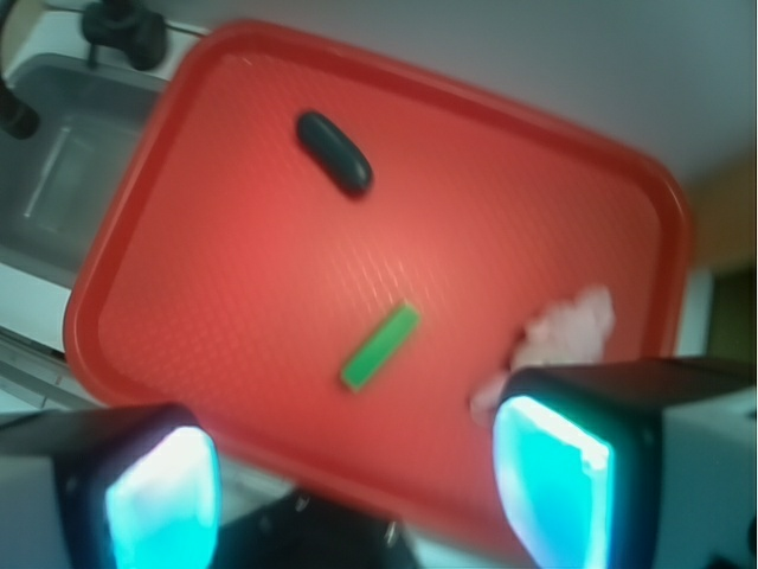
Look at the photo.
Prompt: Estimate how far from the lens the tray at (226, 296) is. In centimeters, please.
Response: 27.1 centimeters

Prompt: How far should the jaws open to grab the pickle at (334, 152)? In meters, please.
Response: 0.029 meters

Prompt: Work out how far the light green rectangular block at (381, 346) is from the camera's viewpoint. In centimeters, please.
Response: 24.9 centimeters

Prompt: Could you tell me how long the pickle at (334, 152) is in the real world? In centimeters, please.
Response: 7.3 centimeters

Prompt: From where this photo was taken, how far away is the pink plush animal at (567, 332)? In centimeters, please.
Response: 25.4 centimeters

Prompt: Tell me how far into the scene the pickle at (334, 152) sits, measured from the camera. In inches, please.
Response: 10.7 inches

